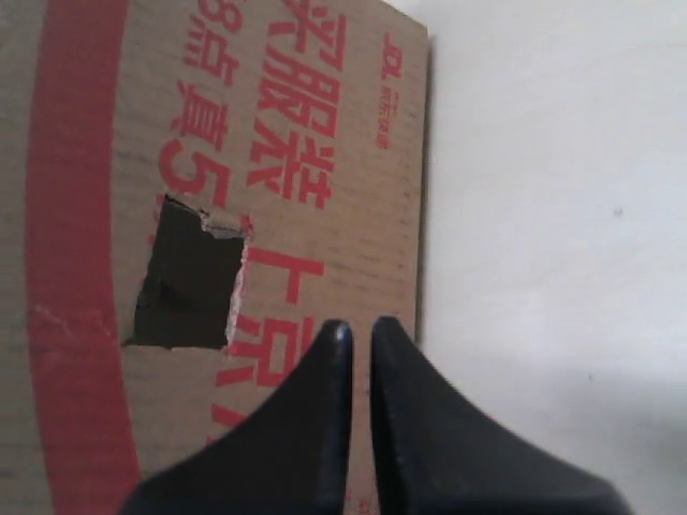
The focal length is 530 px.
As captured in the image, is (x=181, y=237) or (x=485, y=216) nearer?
(x=181, y=237)

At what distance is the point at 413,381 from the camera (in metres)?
0.087

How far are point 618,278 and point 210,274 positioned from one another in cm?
13.1

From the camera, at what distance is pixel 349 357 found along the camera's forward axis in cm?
9.7

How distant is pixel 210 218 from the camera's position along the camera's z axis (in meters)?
0.186

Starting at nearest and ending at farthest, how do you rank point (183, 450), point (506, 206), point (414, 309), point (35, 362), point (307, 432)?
point (307, 432) → point (35, 362) → point (183, 450) → point (506, 206) → point (414, 309)

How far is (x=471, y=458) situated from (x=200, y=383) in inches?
5.29

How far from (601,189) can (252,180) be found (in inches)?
4.72

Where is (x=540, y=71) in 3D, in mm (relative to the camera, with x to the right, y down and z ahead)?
(76, -63, 204)

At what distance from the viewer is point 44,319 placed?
0.152 metres

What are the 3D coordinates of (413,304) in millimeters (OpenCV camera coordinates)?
(32, 31, 240)

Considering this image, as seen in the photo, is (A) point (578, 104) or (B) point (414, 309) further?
(B) point (414, 309)

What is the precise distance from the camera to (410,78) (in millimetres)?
255

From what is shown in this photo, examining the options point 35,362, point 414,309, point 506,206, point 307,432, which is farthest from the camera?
point 414,309

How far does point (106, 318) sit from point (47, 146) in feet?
0.175

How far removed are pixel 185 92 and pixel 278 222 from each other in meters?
0.057

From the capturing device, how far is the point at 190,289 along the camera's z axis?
17.9cm

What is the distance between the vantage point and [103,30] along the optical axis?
0.548ft

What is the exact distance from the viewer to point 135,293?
16.8cm

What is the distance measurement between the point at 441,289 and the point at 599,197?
0.070 m

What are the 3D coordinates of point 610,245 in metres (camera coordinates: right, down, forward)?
(0.083, 0.003, 0.165)

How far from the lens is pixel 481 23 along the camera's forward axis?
237 millimetres
